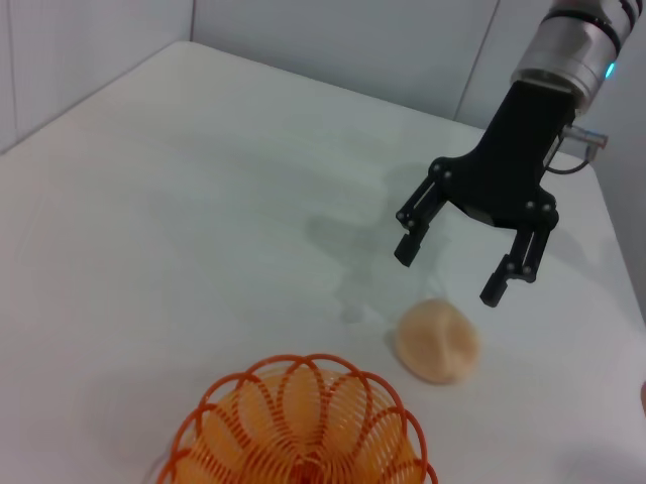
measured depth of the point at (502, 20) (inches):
31
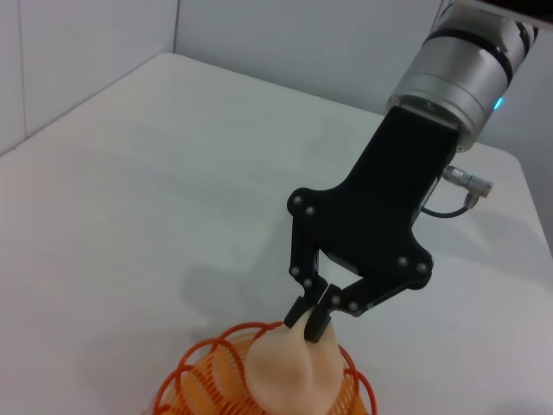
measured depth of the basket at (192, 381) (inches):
13
